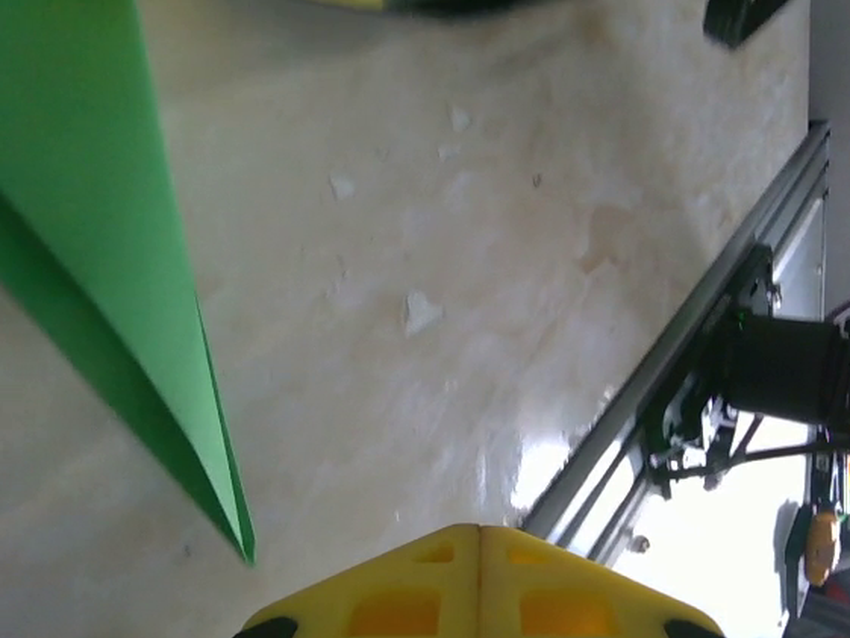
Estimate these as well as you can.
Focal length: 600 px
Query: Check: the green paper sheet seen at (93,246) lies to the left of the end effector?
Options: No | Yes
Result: Yes
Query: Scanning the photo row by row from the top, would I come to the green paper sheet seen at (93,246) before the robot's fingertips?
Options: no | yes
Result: yes
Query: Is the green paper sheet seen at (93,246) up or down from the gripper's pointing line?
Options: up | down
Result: up
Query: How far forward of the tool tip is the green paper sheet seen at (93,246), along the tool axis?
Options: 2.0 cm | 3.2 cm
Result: 3.2 cm
